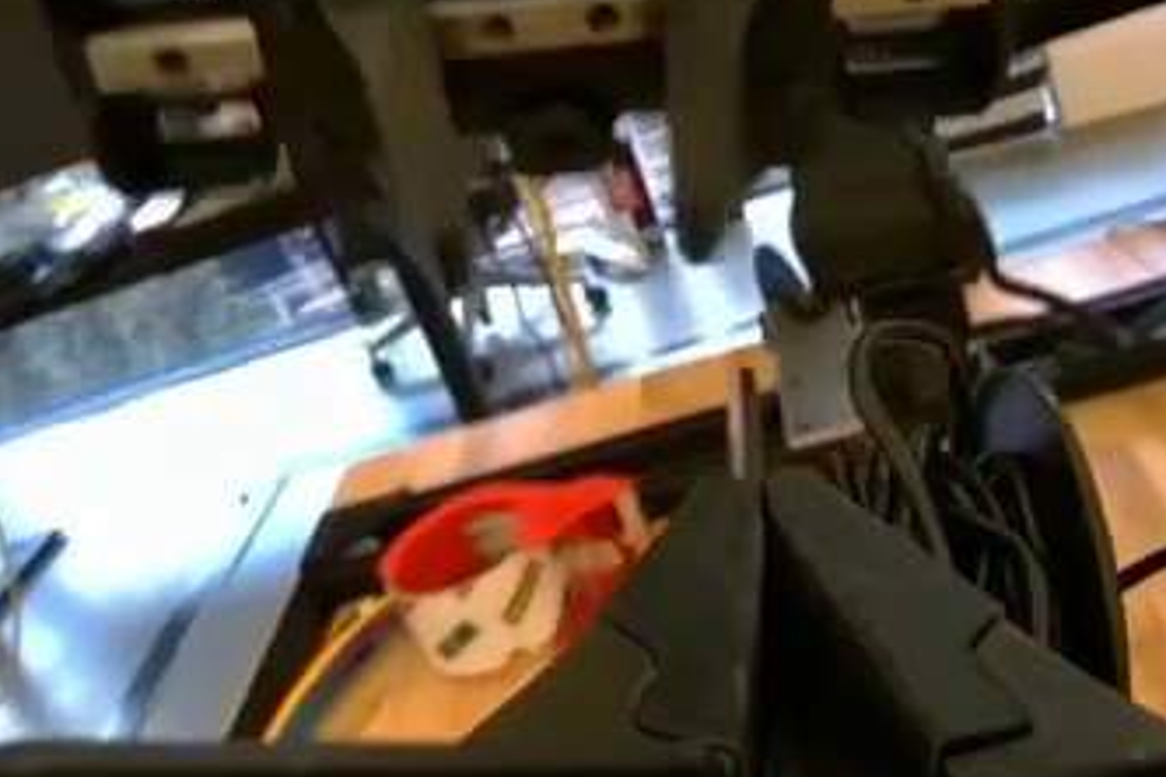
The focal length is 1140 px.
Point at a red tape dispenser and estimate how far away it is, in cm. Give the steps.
Position in the image: (498, 572)
Opposite edges: (405, 611), (643, 517)
Size in pixels = √((643 − 405)² + (611 − 517)²) = 256 px
Real size ≈ 12.4 cm
Depth = focal length × real size / size in pixels = 1140 × 12.4 / 256 = 55.2 cm
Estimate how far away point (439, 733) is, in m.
0.529
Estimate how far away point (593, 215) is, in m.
3.392
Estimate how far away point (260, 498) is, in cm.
286.1
